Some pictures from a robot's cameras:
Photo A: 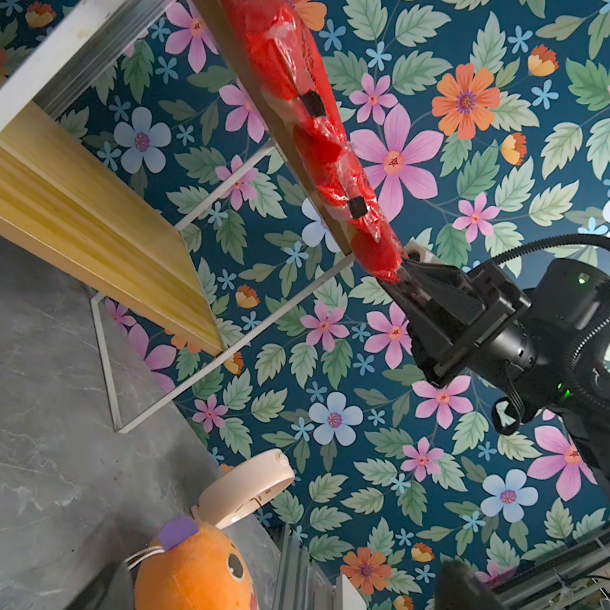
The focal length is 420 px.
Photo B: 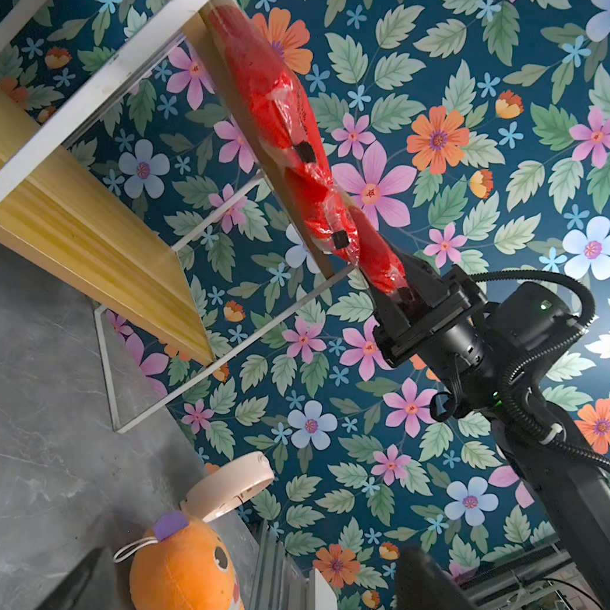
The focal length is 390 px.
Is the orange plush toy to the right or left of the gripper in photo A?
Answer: left
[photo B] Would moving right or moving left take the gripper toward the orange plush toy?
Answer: left
